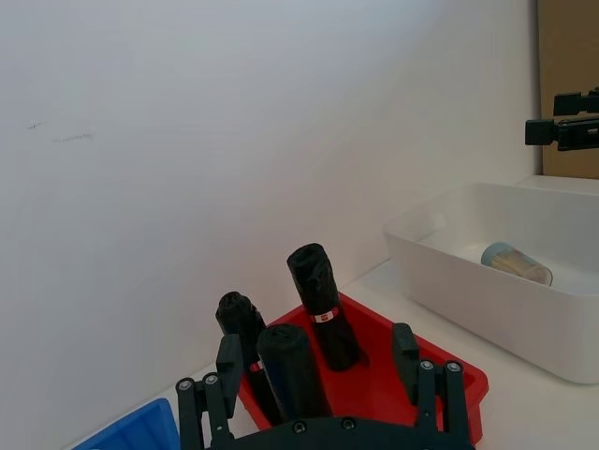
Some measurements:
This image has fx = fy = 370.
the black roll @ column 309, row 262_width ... 39mm
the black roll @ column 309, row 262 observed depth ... 395mm
